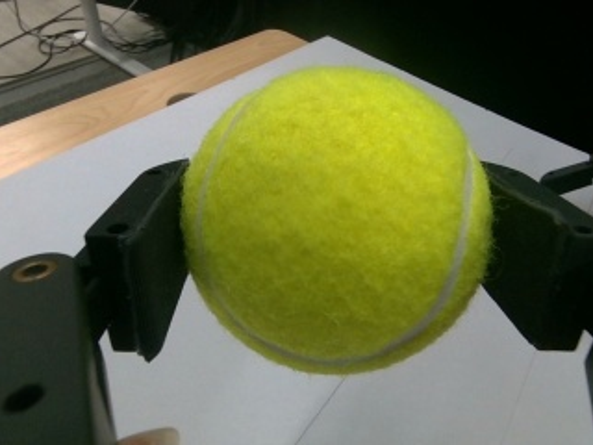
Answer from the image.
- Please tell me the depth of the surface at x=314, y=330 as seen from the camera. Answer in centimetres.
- 8.3 cm
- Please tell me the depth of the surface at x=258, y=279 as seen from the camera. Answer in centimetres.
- 8.2 cm
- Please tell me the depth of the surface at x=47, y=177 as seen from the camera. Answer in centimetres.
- 33.3 cm
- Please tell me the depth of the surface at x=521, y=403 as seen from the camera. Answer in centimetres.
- 24.9 cm
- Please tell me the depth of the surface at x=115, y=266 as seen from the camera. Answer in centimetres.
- 7.6 cm
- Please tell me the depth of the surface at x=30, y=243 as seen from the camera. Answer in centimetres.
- 28.6 cm
